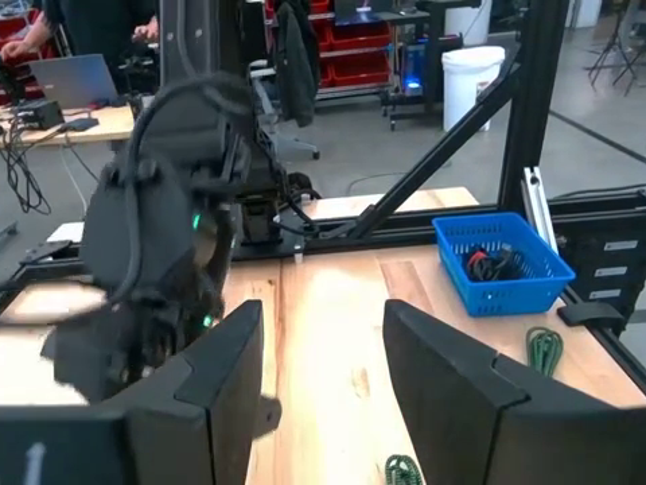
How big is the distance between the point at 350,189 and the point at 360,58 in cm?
195.4

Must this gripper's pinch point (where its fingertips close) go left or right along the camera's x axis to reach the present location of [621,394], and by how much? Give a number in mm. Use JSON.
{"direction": "right", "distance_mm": 270}

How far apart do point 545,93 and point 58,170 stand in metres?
3.641

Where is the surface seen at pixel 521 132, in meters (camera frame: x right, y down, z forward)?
(0.254, -0.141, 0.582)

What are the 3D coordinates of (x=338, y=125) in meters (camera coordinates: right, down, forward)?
(0.132, -1.054, 3.984)

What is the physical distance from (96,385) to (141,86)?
2057 millimetres

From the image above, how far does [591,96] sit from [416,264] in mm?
4451

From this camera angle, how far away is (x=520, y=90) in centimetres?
55.4

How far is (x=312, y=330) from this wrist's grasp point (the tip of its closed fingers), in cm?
40.7

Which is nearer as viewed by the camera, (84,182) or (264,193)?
(264,193)

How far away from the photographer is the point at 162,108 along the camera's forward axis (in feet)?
0.891

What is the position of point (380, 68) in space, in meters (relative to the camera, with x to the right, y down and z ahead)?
(0.534, -1.656, 4.200)

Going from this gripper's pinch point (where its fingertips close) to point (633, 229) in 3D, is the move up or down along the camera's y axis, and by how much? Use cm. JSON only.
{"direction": "up", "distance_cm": 3.8}

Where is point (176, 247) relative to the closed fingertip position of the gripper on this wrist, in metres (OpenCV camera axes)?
(-0.080, -0.017, 0.120)

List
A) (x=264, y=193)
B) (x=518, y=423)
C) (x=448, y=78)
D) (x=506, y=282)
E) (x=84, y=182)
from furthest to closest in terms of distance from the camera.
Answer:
(x=448, y=78) > (x=84, y=182) > (x=264, y=193) > (x=506, y=282) > (x=518, y=423)

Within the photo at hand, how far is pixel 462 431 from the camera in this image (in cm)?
7.1

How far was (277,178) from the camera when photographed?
23.49 inches

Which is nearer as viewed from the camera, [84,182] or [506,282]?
[506,282]

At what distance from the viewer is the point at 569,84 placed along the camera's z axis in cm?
459.0

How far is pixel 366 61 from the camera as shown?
4179mm

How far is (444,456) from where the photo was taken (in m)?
0.077

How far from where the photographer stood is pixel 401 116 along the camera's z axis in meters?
4.090

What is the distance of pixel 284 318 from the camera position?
527mm

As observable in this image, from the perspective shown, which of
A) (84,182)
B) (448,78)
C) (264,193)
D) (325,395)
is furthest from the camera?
(448,78)

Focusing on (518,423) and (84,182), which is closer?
(518,423)

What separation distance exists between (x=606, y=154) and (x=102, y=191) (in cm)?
345.4

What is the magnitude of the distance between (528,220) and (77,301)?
625 millimetres
